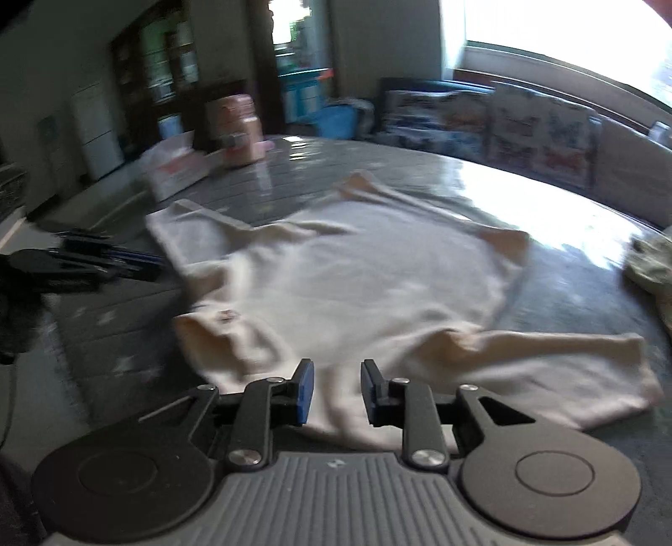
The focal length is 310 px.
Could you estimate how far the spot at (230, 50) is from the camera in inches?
83.3 inches
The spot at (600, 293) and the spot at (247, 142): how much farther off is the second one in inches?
12.0 inches
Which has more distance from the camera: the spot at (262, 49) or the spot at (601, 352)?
the spot at (262, 49)
